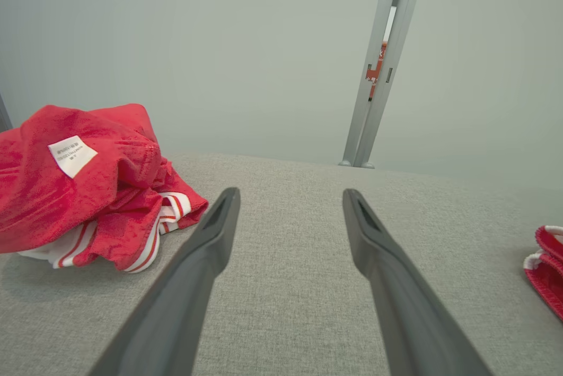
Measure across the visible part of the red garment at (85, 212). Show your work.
Actual span ≈ 12.7 cm
Opposite edges: (24, 122), (123, 269)
Span in the image = sqrt((123 - 24)^2 + (269 - 122)^2) = 177 px
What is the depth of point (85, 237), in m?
0.20
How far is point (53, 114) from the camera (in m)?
0.19
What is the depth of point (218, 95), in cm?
66.3
